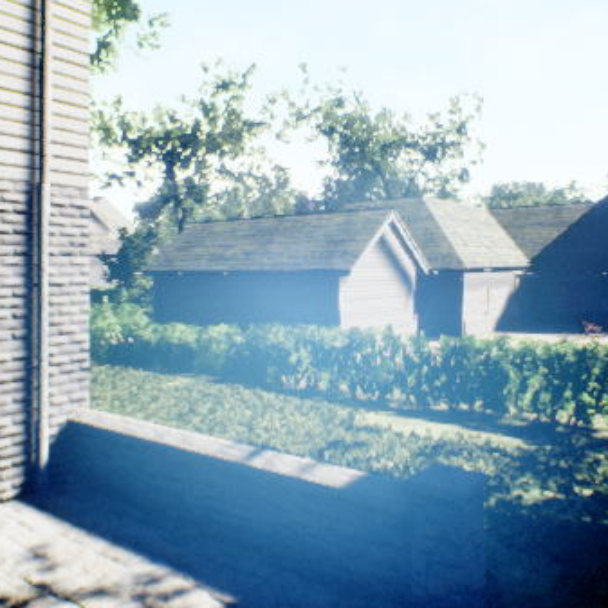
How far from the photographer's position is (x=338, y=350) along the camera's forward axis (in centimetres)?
1575

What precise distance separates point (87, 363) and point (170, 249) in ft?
65.5

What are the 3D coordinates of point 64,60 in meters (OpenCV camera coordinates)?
(-2.83, -2.96, 7.06)

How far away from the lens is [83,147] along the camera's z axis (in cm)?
731

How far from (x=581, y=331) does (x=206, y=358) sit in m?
19.6

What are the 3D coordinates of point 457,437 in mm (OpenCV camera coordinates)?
(2981, 2492, 11010)

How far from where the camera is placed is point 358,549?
4699mm

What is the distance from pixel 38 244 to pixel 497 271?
1030 inches

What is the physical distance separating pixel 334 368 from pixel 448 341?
173 inches

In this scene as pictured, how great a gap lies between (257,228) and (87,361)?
58.2ft

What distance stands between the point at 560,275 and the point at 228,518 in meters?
29.4

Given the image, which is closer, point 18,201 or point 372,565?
point 372,565

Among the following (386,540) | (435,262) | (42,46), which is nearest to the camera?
(386,540)

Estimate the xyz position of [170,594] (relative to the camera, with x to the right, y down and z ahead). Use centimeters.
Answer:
(-99, 221, 485)

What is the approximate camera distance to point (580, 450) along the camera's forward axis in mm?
10303

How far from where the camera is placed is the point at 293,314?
69.3ft

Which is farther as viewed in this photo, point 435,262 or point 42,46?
point 435,262

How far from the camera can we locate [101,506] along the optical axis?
6.68 meters

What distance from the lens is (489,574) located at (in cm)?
476

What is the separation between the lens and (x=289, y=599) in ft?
15.3

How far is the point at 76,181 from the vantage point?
7.27m

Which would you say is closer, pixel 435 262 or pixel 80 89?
pixel 80 89

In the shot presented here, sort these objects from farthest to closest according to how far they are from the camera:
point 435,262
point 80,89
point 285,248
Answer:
point 435,262
point 285,248
point 80,89
